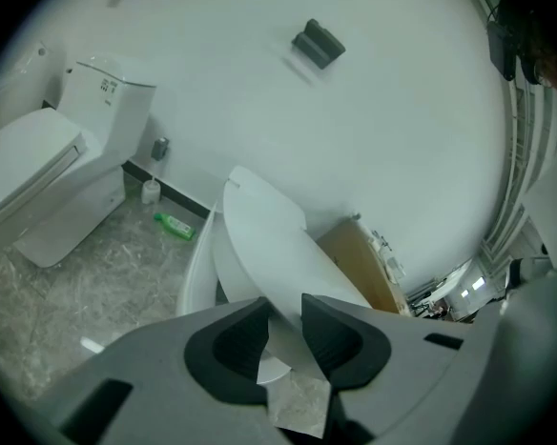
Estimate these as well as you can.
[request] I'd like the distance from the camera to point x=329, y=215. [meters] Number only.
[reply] 0.901
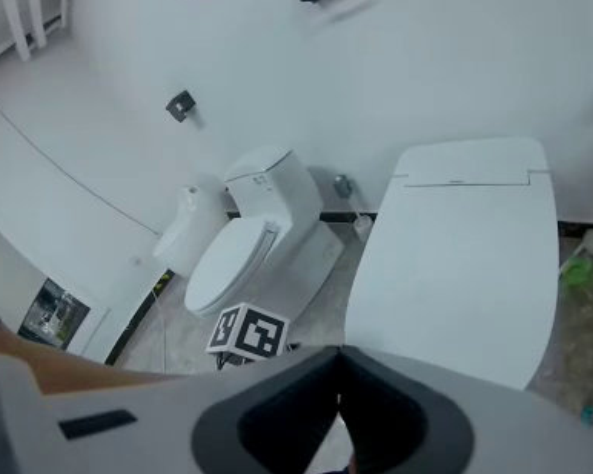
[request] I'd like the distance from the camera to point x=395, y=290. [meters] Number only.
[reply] 0.409
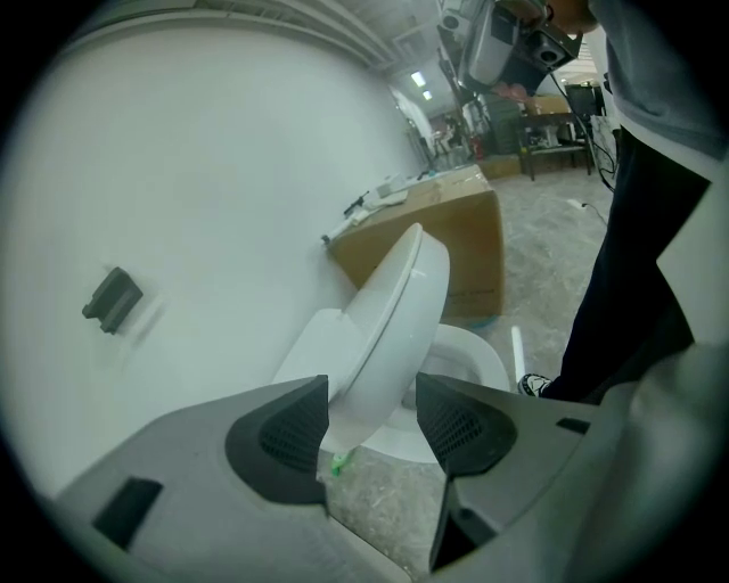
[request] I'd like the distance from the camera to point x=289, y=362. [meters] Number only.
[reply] 0.566
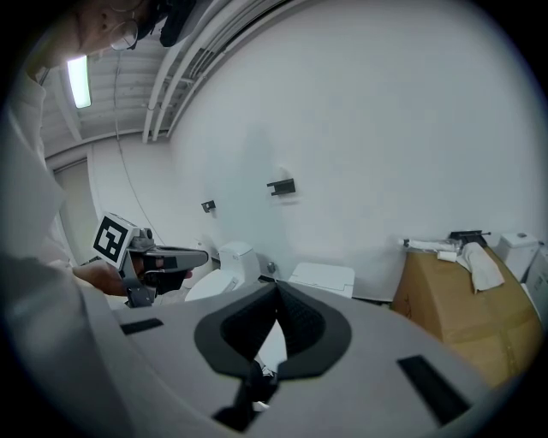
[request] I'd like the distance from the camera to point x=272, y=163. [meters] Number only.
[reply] 0.908
